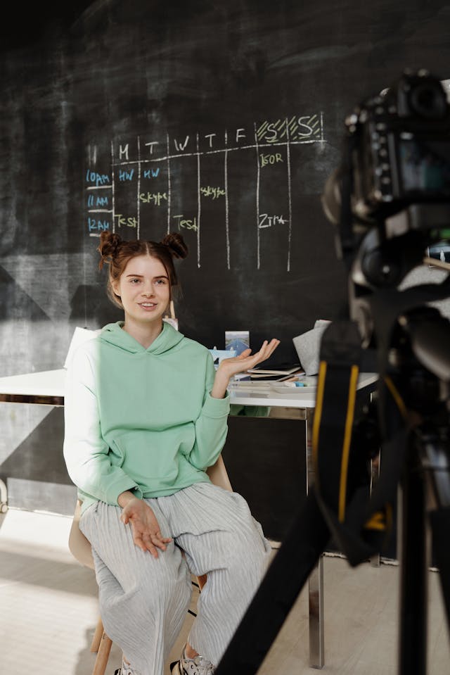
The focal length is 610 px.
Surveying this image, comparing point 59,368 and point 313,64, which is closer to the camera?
point 313,64

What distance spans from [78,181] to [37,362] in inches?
36.9

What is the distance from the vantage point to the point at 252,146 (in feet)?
8.54

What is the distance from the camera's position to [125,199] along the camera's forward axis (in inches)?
114

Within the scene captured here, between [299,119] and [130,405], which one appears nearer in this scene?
[130,405]

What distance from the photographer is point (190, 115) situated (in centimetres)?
274

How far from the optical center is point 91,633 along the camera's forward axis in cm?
188

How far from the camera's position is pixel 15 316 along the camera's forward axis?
322 centimetres

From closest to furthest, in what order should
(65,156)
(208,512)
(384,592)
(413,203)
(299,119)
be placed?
(413,203) < (208,512) < (384,592) < (299,119) < (65,156)

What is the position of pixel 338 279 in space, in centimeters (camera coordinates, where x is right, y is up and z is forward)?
(46, 23, 247)

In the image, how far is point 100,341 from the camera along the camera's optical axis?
65.8 inches

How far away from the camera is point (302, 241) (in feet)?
8.31

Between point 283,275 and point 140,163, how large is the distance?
0.89 m

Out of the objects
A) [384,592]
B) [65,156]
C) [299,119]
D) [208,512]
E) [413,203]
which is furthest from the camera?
[65,156]

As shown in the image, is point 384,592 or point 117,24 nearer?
point 384,592

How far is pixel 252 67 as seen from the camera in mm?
2594

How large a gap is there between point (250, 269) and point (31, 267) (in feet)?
4.06

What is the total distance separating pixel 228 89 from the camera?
265 cm

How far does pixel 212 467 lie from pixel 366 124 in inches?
51.9

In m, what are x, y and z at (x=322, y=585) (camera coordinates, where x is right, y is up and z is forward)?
(0.27, -0.68, 1.69)

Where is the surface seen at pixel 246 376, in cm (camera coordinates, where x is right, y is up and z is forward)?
(8, -14, 226)

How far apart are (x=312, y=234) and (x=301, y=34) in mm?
803

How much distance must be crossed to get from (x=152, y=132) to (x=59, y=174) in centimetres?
58
